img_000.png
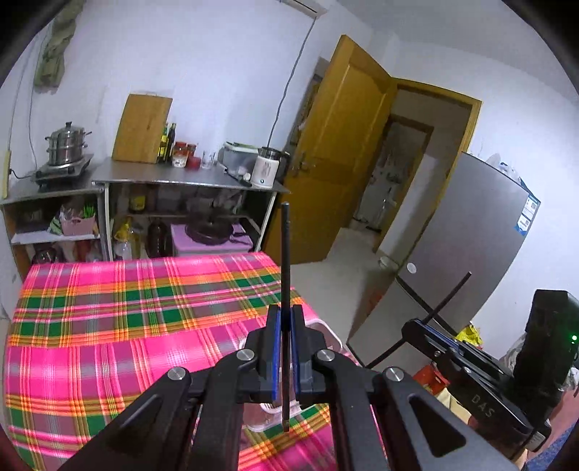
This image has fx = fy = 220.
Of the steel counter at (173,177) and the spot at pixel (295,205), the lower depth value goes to the steel counter at (173,177).
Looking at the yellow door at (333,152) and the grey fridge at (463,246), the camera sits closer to the grey fridge.
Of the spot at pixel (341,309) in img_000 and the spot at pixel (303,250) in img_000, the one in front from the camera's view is the spot at pixel (341,309) in img_000.
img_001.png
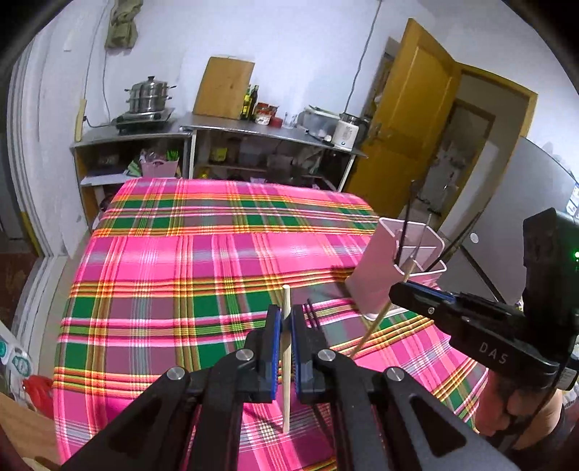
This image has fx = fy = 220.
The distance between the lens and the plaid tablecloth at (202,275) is 1.1 ft.
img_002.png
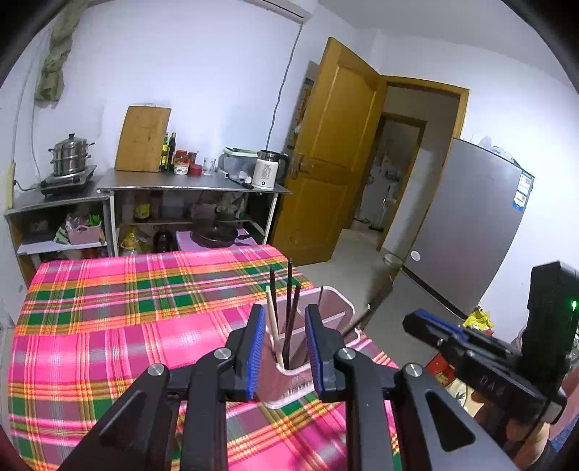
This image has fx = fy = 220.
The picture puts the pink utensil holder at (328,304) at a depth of 1.2 ft.
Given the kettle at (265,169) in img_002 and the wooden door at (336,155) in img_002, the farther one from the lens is the wooden door.
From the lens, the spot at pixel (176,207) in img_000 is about 4.5 ft away.
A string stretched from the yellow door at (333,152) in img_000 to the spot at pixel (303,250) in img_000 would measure 3.0 ft.
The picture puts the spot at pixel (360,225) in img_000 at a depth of 11.9 ft.
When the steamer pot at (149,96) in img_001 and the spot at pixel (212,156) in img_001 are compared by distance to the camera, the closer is the steamer pot at (149,96) in img_001.
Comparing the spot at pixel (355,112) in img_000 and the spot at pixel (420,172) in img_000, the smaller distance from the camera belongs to the spot at pixel (355,112) in img_000.
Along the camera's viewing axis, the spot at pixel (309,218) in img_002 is 6.0 ft out.
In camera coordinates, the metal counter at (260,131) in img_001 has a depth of 3.7 ft.
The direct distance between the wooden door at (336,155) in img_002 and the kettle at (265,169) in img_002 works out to 2.3 ft.
